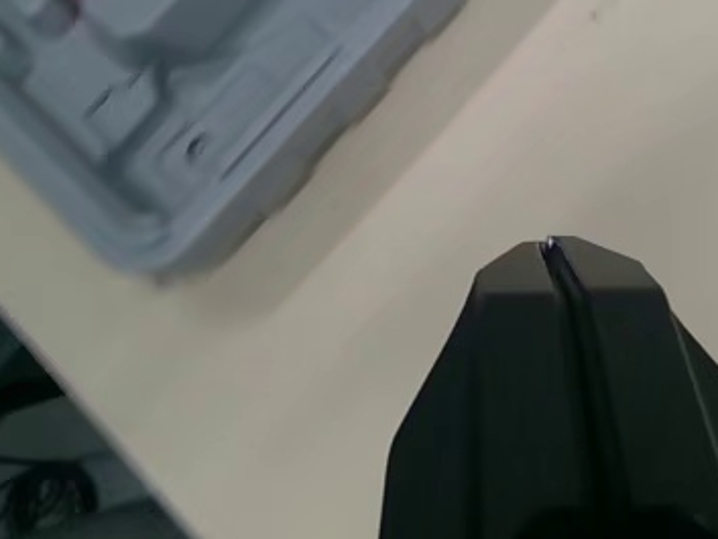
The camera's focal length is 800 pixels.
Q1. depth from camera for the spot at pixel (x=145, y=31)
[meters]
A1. 0.175 meters

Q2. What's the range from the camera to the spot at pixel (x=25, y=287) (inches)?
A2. 7.4 inches

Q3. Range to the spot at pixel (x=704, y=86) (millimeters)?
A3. 152 millimeters

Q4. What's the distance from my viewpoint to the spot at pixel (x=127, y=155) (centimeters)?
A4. 17.9 centimeters

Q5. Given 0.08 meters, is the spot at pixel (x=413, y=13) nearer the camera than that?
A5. nope

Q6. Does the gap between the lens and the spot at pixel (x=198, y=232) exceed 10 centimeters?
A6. yep

